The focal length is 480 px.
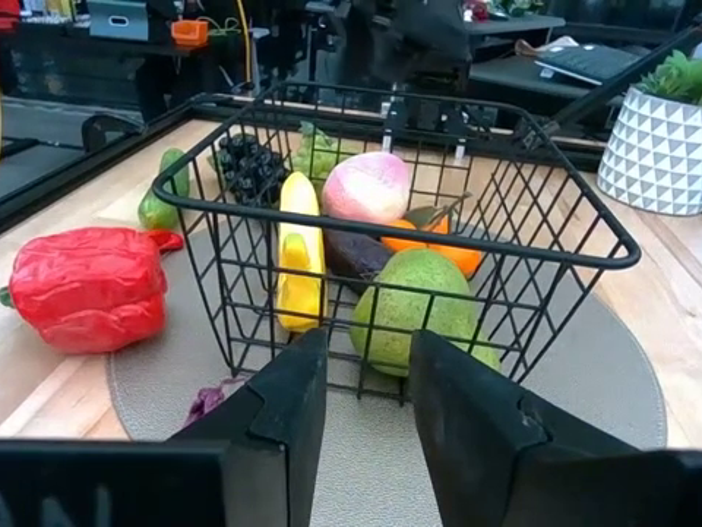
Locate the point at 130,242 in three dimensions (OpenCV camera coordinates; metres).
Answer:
(-0.141, -0.014, 0.295)

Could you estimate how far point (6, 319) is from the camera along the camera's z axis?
0.317 metres

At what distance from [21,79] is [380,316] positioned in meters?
4.004

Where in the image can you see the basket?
(442, 233)

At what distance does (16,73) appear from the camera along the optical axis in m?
3.198

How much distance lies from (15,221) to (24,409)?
24.0cm

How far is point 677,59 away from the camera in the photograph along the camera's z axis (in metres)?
0.550

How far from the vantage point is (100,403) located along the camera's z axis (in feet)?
0.875

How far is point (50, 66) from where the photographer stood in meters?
3.184

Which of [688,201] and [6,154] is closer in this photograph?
[688,201]

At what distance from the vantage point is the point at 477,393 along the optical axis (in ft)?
0.241

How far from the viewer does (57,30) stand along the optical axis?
1.982m

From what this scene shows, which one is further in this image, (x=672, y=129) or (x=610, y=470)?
(x=672, y=129)

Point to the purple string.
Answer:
(206,398)

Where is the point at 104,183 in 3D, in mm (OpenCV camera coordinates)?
(-280, -90, 522)

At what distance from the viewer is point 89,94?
3.265m

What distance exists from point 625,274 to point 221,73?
2488mm

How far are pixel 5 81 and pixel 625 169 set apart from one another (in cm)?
400.6

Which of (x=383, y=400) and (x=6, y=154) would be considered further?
(x=6, y=154)
